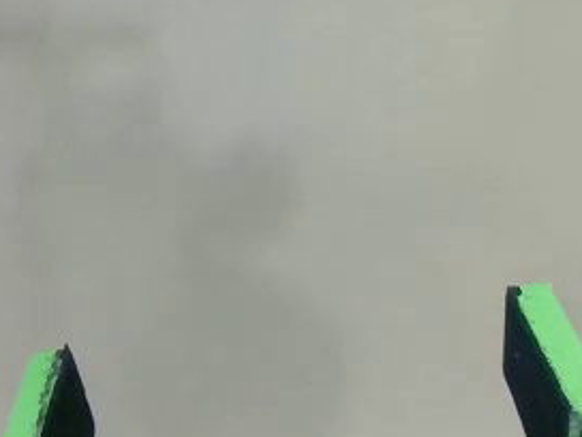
**Question:** How far does point (384, 198) lie from the point of view of this shot (metres)? Just the number.
**Answer:** 0.421

**Question:** Find the distance between point (58, 277) and point (253, 339). Report lengths in metres. Just the number.
**Answer:** 0.110

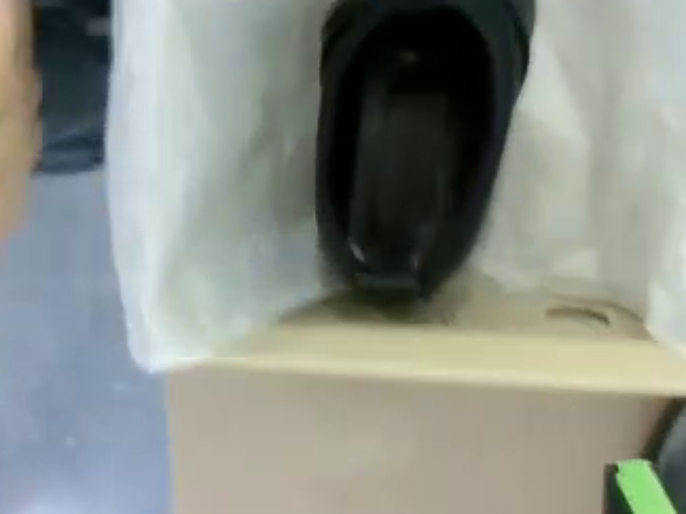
**Question:** How far does point (200, 257) lie from the point of view of this shot (metres)? Just the number.
**Answer:** 0.278

**Question:** Find the distance between point (200, 257) and point (562, 197). Report lengths in metres. Just the number.
**Answer:** 0.180

